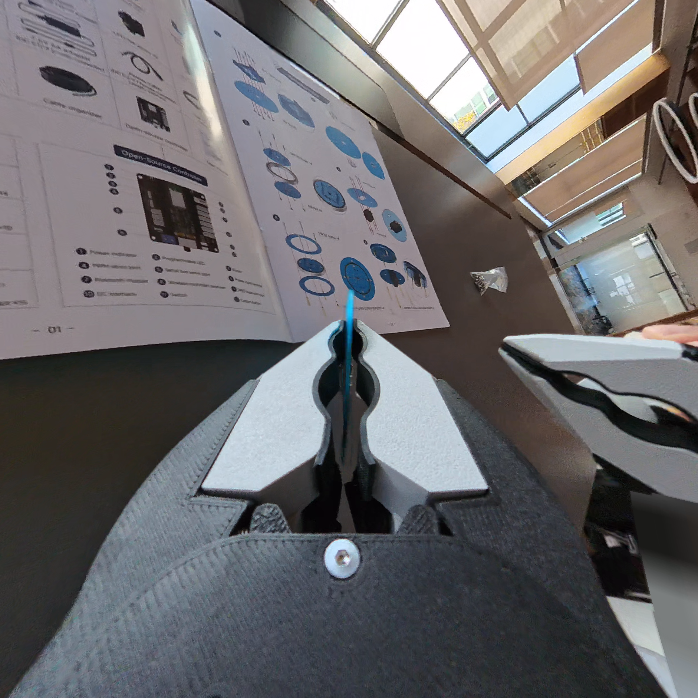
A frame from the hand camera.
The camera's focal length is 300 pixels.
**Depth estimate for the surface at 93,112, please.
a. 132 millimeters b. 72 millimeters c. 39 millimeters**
a

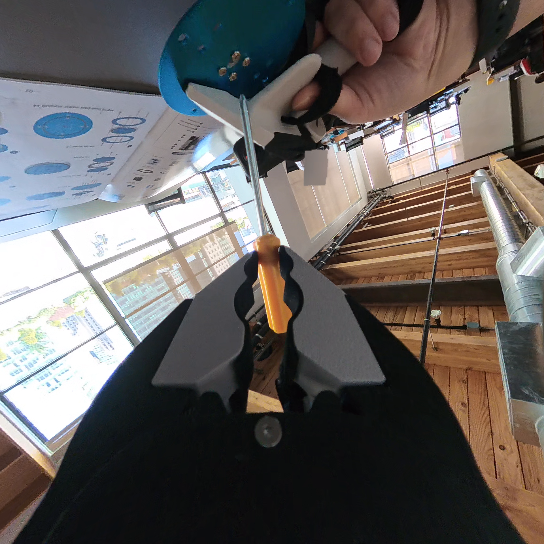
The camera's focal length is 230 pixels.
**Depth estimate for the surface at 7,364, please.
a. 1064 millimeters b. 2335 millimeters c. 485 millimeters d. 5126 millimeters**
b

